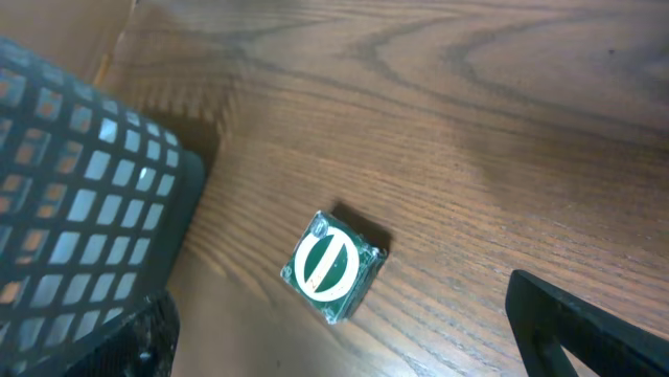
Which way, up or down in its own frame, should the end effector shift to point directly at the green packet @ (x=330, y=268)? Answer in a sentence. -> Go down.
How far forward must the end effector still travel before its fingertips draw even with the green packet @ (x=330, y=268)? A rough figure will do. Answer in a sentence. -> That'd be 14 centimetres.
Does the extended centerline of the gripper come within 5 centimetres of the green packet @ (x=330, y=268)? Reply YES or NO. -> NO
